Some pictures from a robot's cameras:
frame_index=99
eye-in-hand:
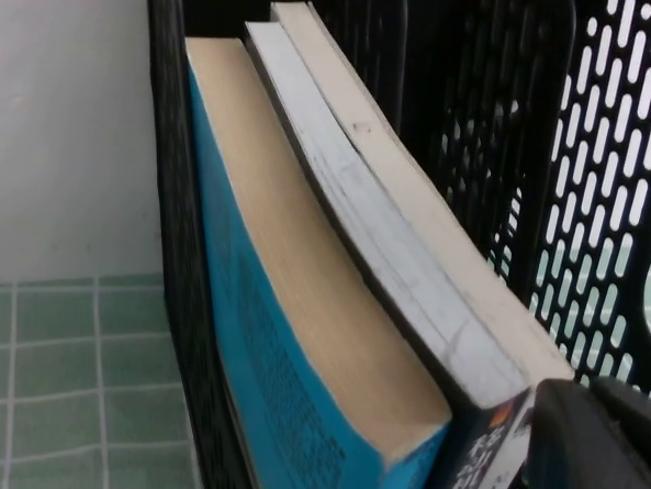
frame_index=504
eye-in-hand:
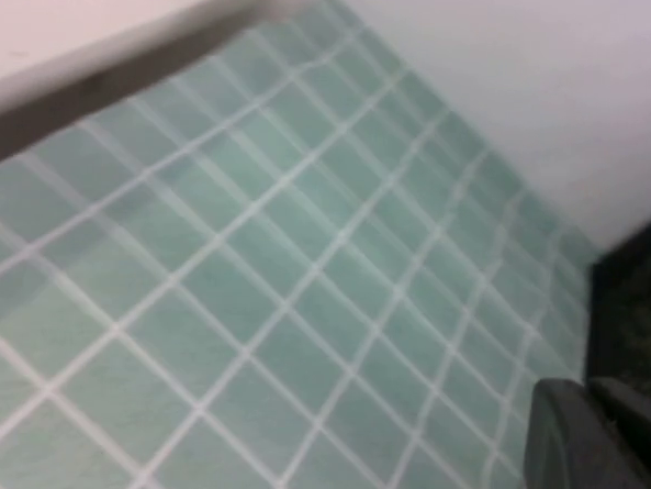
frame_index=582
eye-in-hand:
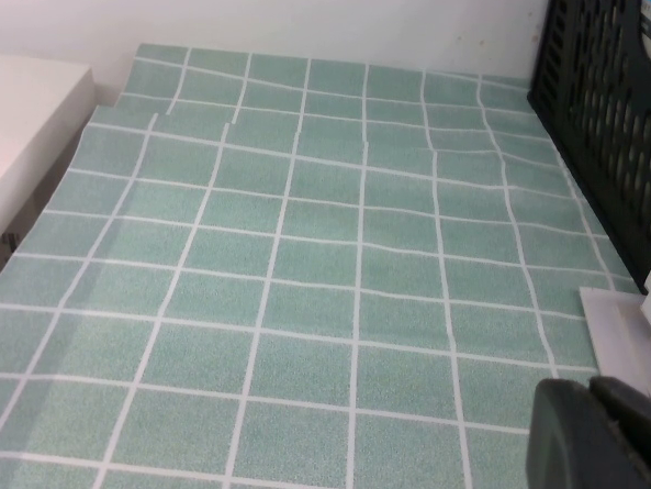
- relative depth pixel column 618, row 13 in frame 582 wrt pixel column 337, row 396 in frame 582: 107 mm
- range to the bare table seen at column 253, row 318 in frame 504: 337 mm
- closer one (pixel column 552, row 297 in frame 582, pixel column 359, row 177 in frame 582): pixel column 552, row 297 in frame 582
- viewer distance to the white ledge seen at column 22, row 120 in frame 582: 469 mm
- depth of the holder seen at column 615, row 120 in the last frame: 417 mm
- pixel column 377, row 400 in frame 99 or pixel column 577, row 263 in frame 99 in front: pixel column 377, row 400 in frame 99
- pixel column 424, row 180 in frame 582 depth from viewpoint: 450 mm
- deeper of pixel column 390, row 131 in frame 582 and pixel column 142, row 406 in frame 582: pixel column 390, row 131 in frame 582
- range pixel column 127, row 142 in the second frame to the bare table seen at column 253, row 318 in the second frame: 115 mm
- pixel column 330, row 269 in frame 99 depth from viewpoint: 163 mm
